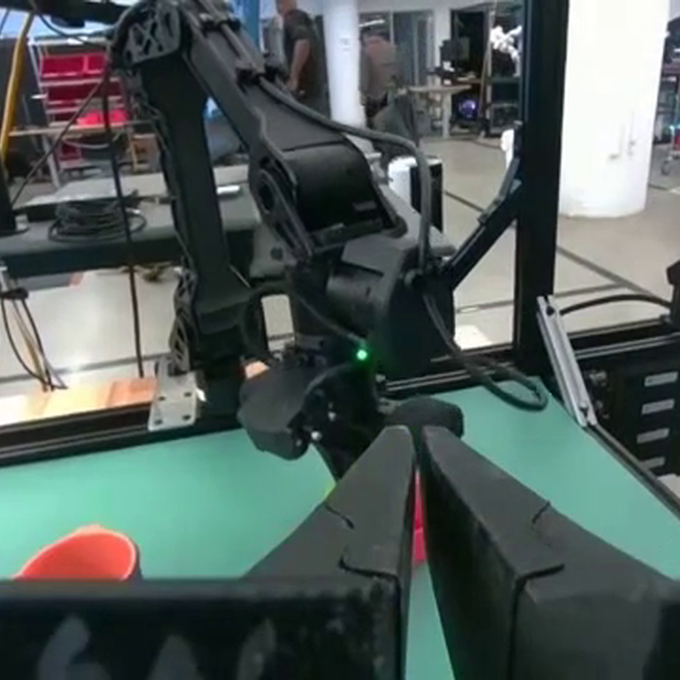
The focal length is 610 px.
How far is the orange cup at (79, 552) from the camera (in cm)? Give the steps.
Real size ≈ 7.1 cm
Edges: (39, 552), (137, 553)
Size in the image = √((137 − 39)² + (553 − 552)²) = 98 px
Distance from the camera = focal length × real size / size in the image = 610 × 7.1 / 98 = 44.2 cm
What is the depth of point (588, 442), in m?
0.612
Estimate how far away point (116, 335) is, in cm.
304.8
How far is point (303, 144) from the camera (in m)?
0.396
